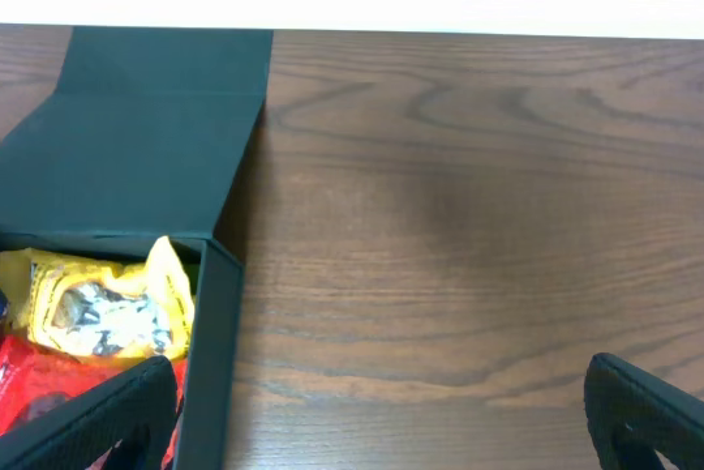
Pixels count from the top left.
<question>Which edge of the image, left or right, is the yellow packet seen at (104, 311) closer to than the gripper is?</question>
<answer>left</answer>
<question>To get the box seen at (107, 175) centred in the shot as soon as possible, should the camera turn left or right?</question>
<answer>left</answer>
<question>Does the yellow packet seen at (104, 311) lie within pixel columns 0 to width / 2?</question>
<answer>yes</answer>
<question>Would you be wrong to say the box seen at (107, 175) is in neither the centre nor the right of the picture?</question>
<answer>no</answer>
